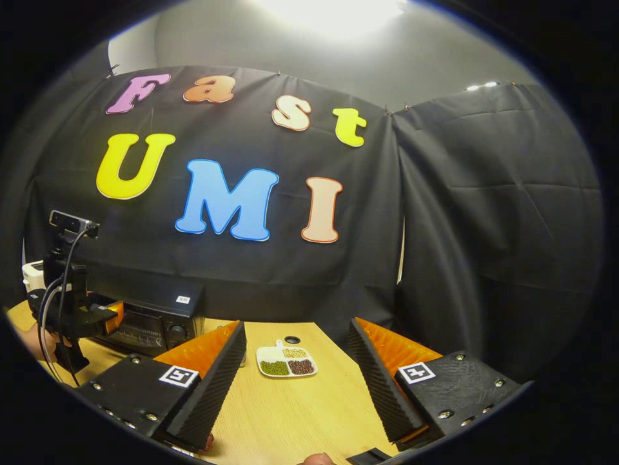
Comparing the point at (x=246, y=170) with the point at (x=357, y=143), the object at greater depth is the point at (x=357, y=143).
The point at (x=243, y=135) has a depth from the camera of 69.0 centimetres.
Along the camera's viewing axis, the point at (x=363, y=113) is 94.0 centimetres out.
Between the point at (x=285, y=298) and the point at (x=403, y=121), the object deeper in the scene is the point at (x=403, y=121).
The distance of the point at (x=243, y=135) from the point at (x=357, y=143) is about 52.9 centimetres.
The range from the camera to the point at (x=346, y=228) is 84.2 centimetres.
